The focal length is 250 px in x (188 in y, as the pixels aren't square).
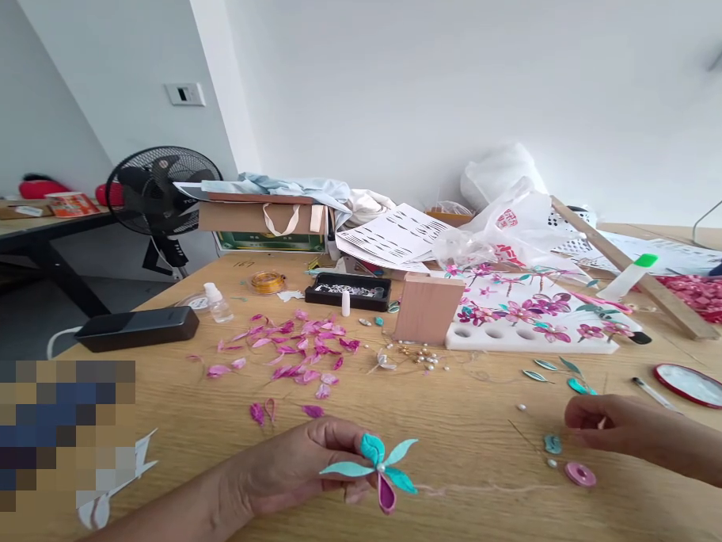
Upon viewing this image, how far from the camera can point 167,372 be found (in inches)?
13.24

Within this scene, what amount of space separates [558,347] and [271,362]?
43.0 centimetres

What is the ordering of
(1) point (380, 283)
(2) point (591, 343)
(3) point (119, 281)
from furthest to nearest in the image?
1. (3) point (119, 281)
2. (1) point (380, 283)
3. (2) point (591, 343)

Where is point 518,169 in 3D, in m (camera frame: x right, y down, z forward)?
(0.538, -0.460, 0.849)

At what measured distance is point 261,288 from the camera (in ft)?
1.69

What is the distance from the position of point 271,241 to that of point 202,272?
0.662 ft

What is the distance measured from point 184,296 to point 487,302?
604 mm

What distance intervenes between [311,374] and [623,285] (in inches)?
25.59

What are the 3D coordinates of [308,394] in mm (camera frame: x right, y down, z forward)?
(-66, 204, 311)

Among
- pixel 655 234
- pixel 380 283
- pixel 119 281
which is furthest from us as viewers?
pixel 119 281

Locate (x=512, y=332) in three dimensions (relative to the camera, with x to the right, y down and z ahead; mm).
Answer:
(241, 131, 399)

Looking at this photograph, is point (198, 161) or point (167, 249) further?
point (167, 249)

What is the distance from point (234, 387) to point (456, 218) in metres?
0.76

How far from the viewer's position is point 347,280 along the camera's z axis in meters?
0.56

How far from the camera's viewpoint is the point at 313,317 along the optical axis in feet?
1.44

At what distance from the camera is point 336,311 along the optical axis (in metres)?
0.47

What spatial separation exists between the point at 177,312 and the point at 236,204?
360 millimetres

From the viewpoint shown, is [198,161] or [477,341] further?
[198,161]

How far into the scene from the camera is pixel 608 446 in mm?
230

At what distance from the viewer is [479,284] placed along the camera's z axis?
20.85 inches

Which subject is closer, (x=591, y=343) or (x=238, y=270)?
(x=591, y=343)

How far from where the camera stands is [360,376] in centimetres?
33.7

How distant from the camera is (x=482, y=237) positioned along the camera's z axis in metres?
0.60
